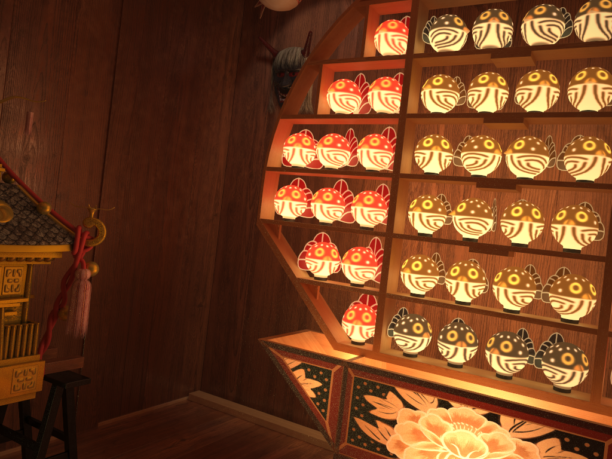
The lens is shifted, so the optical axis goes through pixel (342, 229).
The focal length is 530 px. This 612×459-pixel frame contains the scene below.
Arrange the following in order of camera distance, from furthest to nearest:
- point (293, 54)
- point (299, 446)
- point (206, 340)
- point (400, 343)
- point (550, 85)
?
point (206, 340)
point (293, 54)
point (299, 446)
point (400, 343)
point (550, 85)

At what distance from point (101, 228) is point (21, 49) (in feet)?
2.90

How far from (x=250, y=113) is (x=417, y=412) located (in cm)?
203

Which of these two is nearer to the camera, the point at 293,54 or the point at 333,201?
the point at 333,201

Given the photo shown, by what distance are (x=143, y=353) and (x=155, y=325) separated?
15 cm

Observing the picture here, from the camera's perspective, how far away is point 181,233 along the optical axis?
9.54 feet

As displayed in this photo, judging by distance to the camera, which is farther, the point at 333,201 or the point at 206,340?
the point at 206,340

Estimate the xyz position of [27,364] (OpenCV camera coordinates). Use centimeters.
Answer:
(-103, 44, 172)

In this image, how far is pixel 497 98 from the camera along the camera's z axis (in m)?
1.79

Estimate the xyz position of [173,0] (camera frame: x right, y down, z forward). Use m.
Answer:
(-0.87, -1.17, 2.70)

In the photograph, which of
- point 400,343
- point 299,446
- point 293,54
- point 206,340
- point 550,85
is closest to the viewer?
point 550,85

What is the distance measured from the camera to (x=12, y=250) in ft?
5.22

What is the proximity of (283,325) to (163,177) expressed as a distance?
3.32 ft

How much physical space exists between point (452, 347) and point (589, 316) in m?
0.75

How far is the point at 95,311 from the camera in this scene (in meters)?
2.47

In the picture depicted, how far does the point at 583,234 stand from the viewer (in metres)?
1.62

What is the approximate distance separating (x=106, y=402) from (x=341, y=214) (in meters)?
1.54

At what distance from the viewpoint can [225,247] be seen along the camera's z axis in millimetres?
3130

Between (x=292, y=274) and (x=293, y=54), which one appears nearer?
(x=292, y=274)

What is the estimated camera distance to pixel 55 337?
232cm

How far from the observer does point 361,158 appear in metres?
2.01

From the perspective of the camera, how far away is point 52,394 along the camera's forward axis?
1850 mm

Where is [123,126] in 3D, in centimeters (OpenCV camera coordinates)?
(-104, -49, 251)
